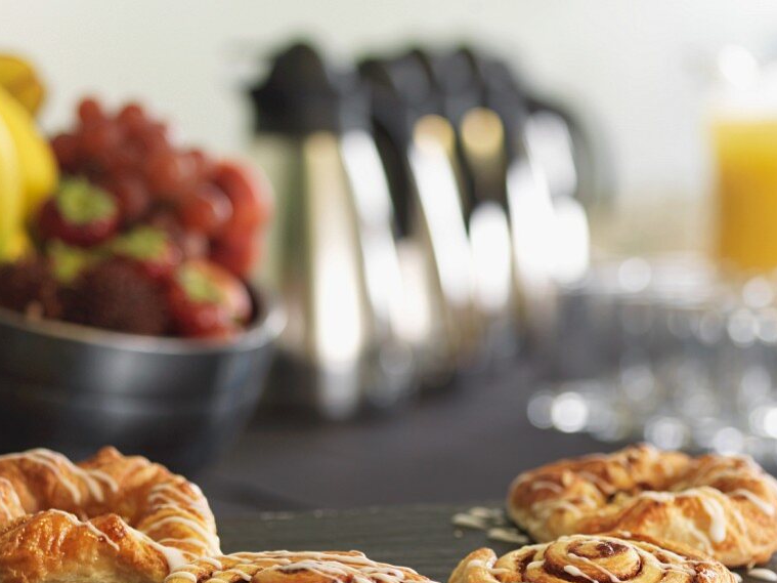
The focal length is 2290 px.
So which is further, the red strawberry at <208, 301> or the surface at <145, 550>? Answer in a sentence.
Comparing the surface at <145, 550> and the red strawberry at <208, 301>, the more distant object is the red strawberry at <208, 301>.
how far is the red strawberry at <208, 301> from the surface at <145, 550> in real life
Answer in a sentence.
The real-world distance between the surface at <145, 550> and the red strawberry at <208, 301> is approximately 25.1 cm.
Between the banana at <24, 139> and the surface at <277, 421>, how far is it? Answer in a sentence.
The vector from the surface at <277, 421> to the banana at <24, 139> has a length of 26.6 cm.
Camera distance of the banana at <24, 139>? Answer in a sentence.
In camera coordinates, the banana at <24, 139> has a depth of 116.8 cm.
From this vantage point, how far off is the surface at <747, 194>? Answer in a sentence.
The surface at <747, 194> lies at roughly 150.5 cm from the camera.
If I'm looking through this camera, how far away is the surface at <277, 421>? Tell me briefly.
The depth at the surface at <277, 421> is 135.8 cm.
Estimate how far from the lens the surface at <140, 420> is. Answer in a sentence.
The range from the camera to the surface at <140, 420> is 109.7 cm.
